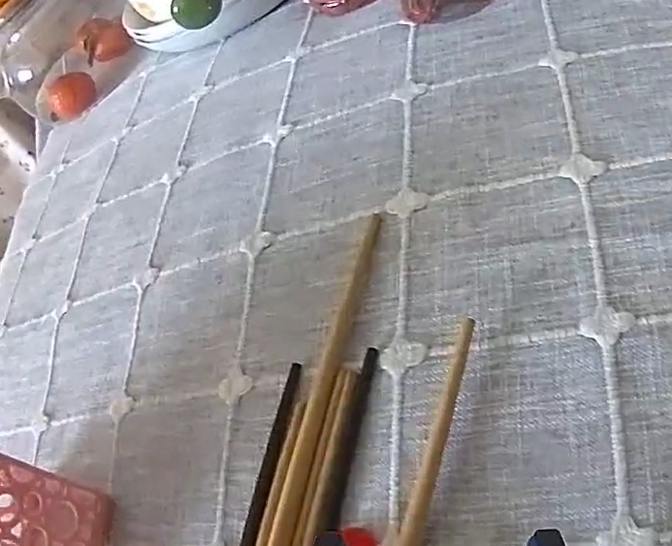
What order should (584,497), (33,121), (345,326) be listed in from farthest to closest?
1. (33,121)
2. (345,326)
3. (584,497)

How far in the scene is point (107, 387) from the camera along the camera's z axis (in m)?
0.278

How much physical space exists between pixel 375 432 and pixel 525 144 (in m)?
0.129

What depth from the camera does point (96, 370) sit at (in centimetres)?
28.8

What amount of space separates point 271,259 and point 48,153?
1.031 ft

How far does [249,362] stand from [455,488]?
0.102 metres

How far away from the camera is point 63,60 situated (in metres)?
0.466

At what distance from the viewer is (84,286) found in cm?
33.1

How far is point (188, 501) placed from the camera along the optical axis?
0.220 metres

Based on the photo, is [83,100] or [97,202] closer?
[97,202]

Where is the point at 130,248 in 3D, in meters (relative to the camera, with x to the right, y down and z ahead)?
(-0.116, -0.017, 0.324)

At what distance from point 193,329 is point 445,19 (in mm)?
204

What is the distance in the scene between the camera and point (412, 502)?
171 mm

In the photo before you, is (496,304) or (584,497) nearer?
(584,497)

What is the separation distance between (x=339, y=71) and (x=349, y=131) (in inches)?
2.13

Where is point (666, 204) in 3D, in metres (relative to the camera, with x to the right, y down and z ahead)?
(0.115, -0.029, 0.188)

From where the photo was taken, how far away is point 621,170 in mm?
205

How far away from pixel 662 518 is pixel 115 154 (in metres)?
0.384

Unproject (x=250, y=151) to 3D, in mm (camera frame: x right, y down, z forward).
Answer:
(-46, -65, 314)

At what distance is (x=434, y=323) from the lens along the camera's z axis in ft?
0.681

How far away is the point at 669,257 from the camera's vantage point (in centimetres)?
17.8

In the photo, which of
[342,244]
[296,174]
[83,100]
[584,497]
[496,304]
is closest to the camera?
[584,497]

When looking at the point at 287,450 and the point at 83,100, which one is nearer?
the point at 287,450
